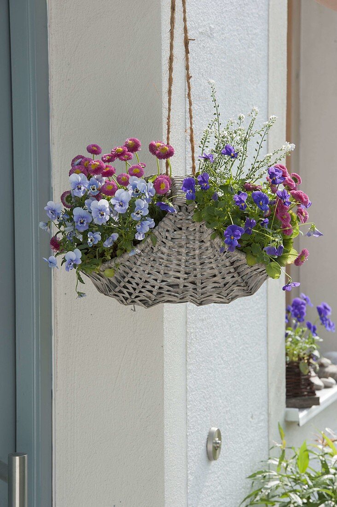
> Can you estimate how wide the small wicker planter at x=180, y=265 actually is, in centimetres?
Around 30.1 cm.
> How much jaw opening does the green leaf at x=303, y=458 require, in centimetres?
Around 3.0 cm.
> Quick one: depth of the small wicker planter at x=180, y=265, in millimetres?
Around 1540 mm.
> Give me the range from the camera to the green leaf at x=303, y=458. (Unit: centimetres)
Around 237.6 cm.
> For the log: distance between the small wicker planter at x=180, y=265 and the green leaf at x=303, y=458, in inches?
Around 41.1 in.
